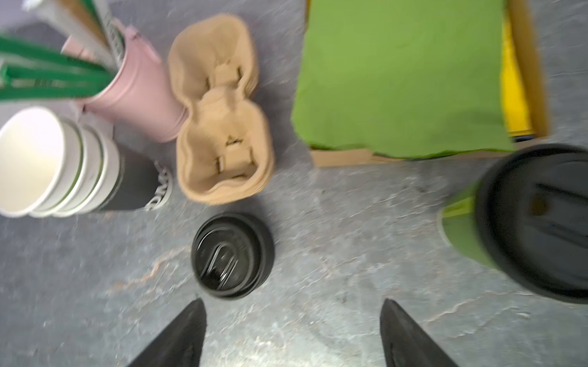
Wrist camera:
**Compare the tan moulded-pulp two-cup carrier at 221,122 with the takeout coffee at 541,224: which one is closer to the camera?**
The takeout coffee, by the look of it.

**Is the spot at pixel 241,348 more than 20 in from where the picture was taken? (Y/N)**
N

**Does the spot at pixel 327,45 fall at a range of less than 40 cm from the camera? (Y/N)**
Y

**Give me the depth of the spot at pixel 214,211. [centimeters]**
That's 31.3 cm.

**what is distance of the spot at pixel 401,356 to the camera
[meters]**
Looks like 0.075 m.

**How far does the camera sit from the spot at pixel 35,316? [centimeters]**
34.6 cm, roughly.

